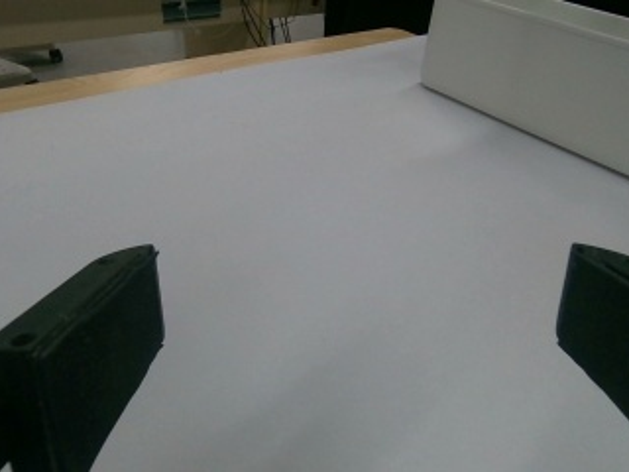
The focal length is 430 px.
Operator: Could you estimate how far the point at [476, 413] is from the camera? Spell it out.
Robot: Eighteen centimetres
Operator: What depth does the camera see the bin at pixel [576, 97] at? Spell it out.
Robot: Thirty-five centimetres
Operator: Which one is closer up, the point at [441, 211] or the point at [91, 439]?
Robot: The point at [91, 439]
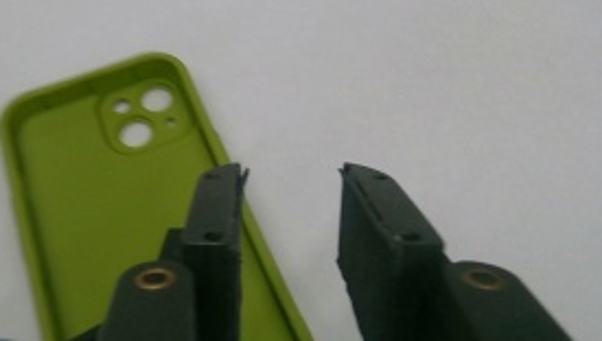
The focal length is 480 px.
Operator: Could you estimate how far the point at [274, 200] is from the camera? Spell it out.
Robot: Eighteen centimetres
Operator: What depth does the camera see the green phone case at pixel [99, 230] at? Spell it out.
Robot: Sixteen centimetres
